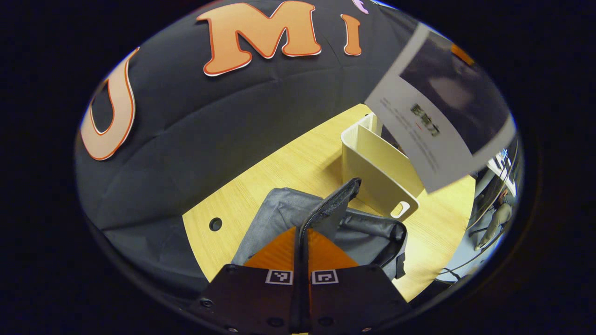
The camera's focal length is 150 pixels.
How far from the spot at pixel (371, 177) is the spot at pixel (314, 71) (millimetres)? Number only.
450
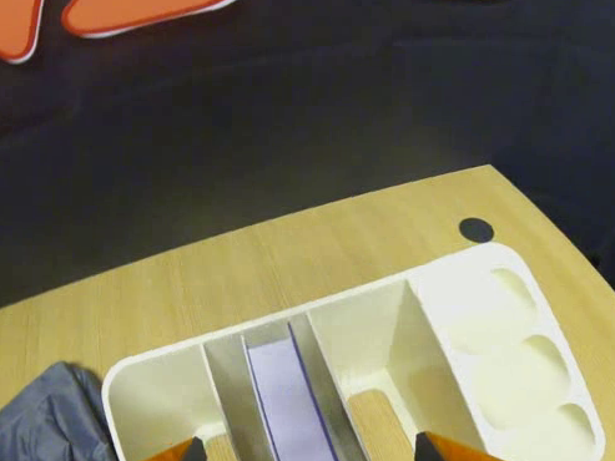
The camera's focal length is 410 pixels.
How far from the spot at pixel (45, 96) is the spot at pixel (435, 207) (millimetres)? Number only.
550
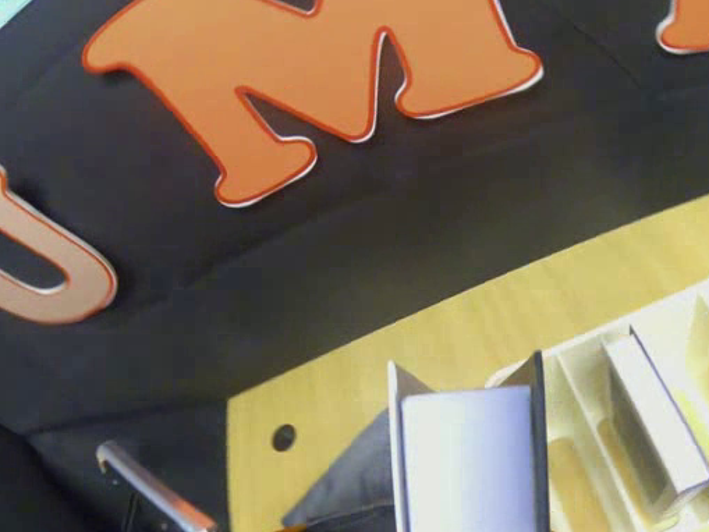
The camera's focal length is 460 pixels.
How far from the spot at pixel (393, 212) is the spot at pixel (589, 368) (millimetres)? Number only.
301
